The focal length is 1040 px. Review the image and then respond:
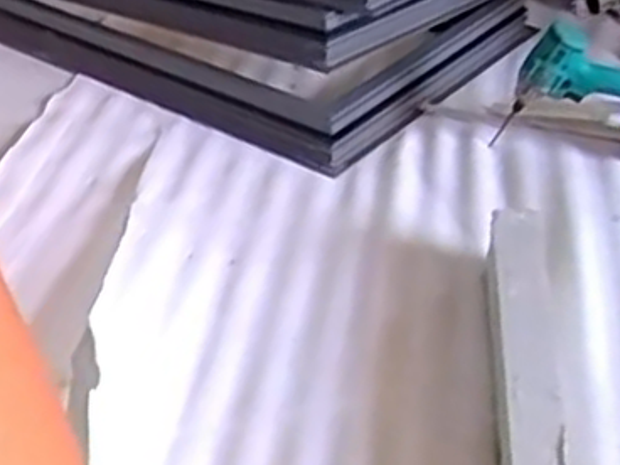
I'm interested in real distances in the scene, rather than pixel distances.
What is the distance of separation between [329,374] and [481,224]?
36.3 cm

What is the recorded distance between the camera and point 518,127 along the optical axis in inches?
62.48

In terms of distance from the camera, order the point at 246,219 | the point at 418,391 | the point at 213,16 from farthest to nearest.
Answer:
the point at 213,16 > the point at 246,219 > the point at 418,391

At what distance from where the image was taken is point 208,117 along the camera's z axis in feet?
5.470

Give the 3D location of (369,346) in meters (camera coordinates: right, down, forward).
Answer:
(0.071, 0.135, 1.237)

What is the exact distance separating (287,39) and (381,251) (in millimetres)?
411

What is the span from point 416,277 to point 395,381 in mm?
161

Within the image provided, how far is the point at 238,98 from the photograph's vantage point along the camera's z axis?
1.644 metres

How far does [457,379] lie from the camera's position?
116.0 centimetres

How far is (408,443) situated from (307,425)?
0.129m

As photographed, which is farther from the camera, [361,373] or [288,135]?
[288,135]

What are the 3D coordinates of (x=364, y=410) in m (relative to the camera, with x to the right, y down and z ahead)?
(0.062, 0.200, 1.169)

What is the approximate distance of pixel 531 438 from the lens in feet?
3.136

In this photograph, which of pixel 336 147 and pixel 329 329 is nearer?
pixel 329 329

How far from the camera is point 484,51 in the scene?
70.52 inches

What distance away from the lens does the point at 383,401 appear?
1.169 metres

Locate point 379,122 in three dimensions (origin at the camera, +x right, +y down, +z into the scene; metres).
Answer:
(0.107, -0.169, 1.598)

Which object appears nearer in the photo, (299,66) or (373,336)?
(373,336)

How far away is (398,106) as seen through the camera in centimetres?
160.9

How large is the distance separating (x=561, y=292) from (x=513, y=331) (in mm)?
75

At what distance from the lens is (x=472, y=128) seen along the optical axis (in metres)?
1.592

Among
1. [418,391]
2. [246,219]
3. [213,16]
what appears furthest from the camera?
[213,16]

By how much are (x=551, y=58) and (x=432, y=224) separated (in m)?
0.287
